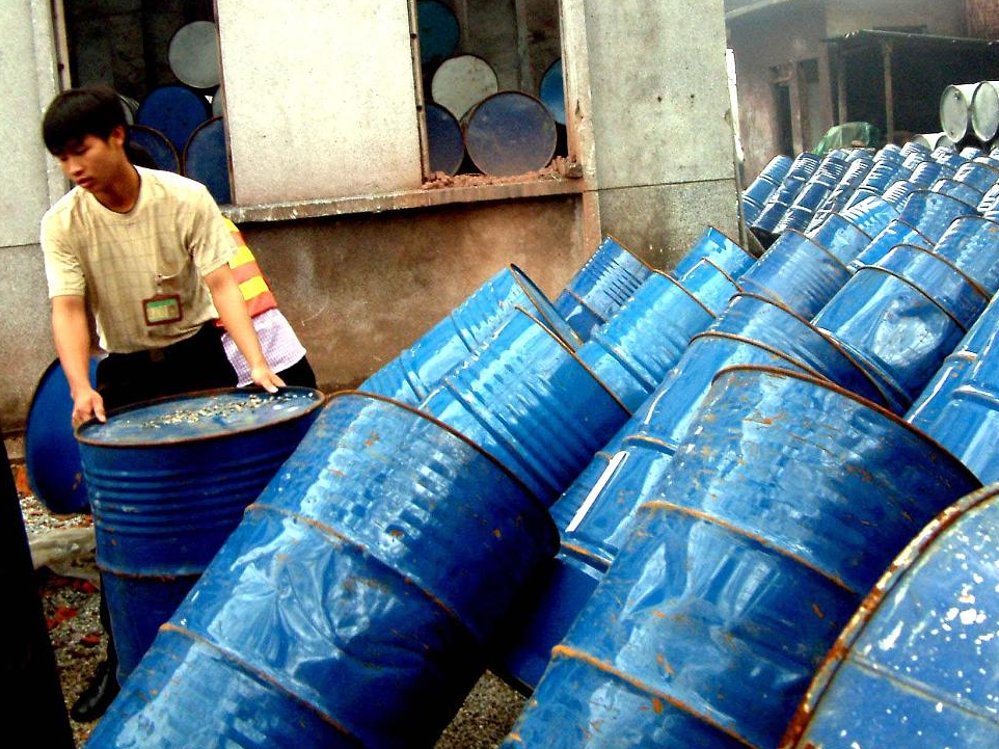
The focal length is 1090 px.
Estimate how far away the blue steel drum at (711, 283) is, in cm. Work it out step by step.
Edge pixels: (691, 268), (728, 304)
Real span ≈ 18.3 cm
Span in the image = √((728 − 691)² + (304 − 268)²) = 52 px
Depth = focal length × real span / span in the image = 1090 × 18.3 / 52 = 383.6 cm
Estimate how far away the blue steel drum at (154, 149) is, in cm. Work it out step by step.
Edge pixels: (128, 151), (177, 151)
Real span ≈ 27.7 cm
Span in the image = 177 − 128 = 49 px
Depth = focal length × real span / span in the image = 1090 × 27.7 / 49 = 616.2 cm
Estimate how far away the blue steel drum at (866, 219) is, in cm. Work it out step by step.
Edge pixels: (860, 230), (890, 201)
Real span ≈ 21.8 cm
Span in the image = √((890 − 860)² + (230 − 201)²) = 42 px
Depth = focal length × real span / span in the image = 1090 × 21.8 / 42 = 565.8 cm
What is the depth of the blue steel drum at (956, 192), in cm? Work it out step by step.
Edge pixels: (935, 182), (981, 201)
Real span ≈ 28.8 cm
Span in the image = √((981 − 935)² + (201 − 182)²) = 50 px
Depth = focal length × real span / span in the image = 1090 × 28.8 / 50 = 627.8 cm
